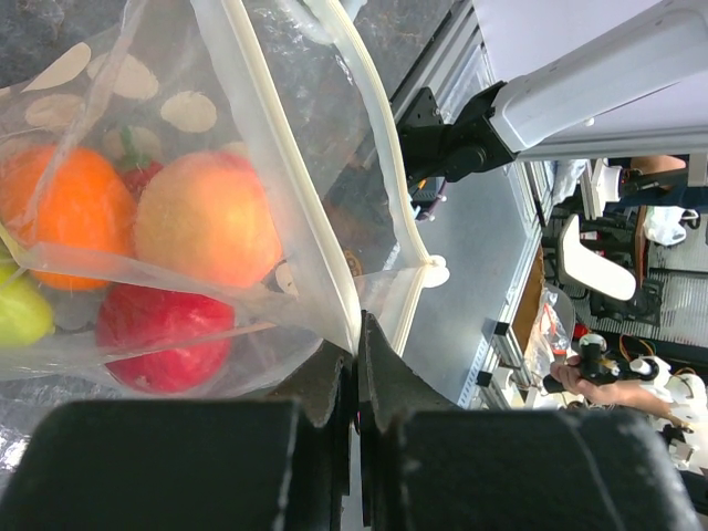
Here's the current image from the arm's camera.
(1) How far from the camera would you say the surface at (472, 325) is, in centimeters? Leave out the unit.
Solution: 79.1
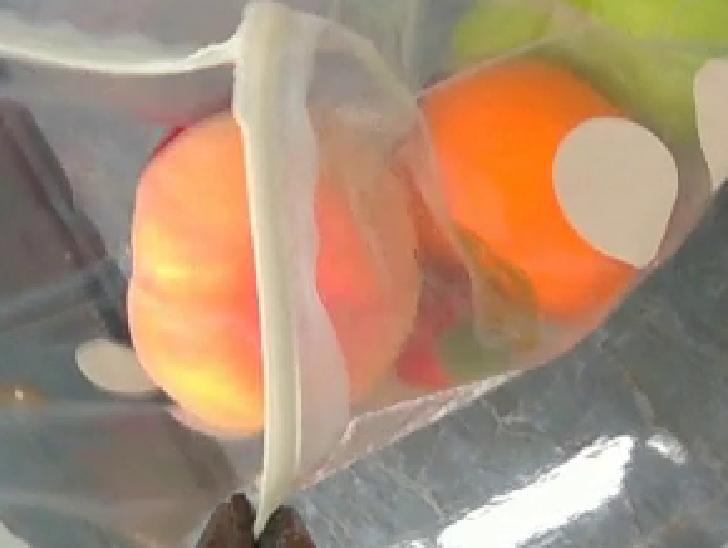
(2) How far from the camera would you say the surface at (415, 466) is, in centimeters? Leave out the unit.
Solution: 40.2
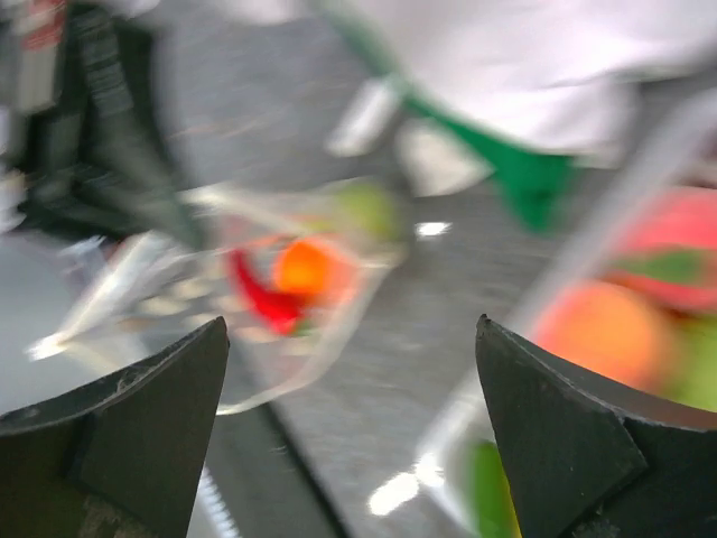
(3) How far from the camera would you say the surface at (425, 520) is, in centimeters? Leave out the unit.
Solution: 42.1
